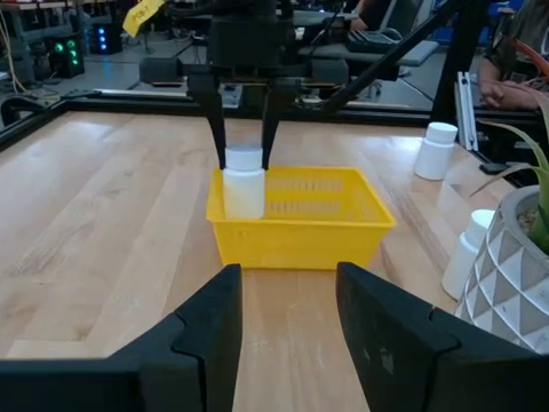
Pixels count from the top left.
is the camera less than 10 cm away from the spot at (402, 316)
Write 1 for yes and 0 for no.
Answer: 1
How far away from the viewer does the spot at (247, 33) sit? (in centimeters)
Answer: About 26.9 cm.
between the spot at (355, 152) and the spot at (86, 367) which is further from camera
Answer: The spot at (355, 152).
